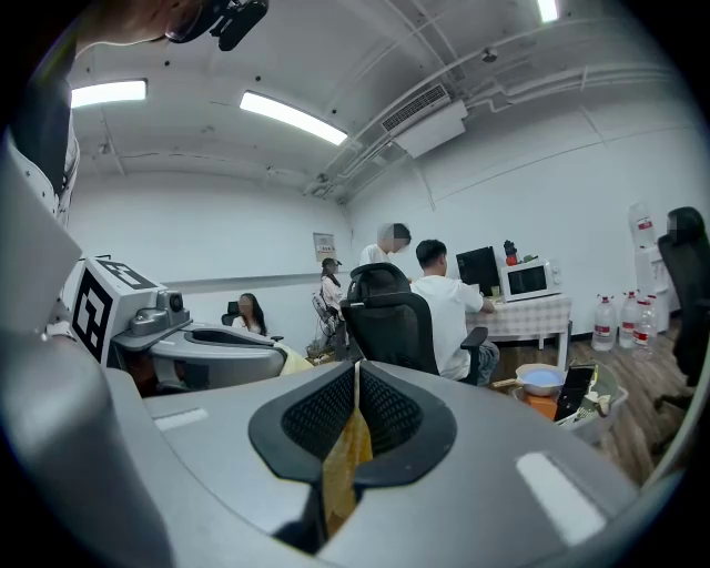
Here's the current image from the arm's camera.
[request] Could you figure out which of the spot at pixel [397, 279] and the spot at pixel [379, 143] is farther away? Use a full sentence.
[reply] Between the spot at pixel [397, 279] and the spot at pixel [379, 143], the object deeper in the scene is the spot at pixel [379, 143].
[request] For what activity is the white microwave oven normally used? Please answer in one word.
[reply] Heating
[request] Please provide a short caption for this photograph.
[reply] Fisheye gripper view of an indoor workspace
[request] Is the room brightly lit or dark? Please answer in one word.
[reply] Bright
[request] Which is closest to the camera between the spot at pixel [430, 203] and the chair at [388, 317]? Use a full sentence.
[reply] Comparing the spot at pixel [430, 203] with the chair at [388, 317], the nearer to the camera is the chair at [388, 317].
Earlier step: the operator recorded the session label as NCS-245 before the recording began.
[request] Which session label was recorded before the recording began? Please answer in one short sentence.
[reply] The session label recorded was NCS-245.
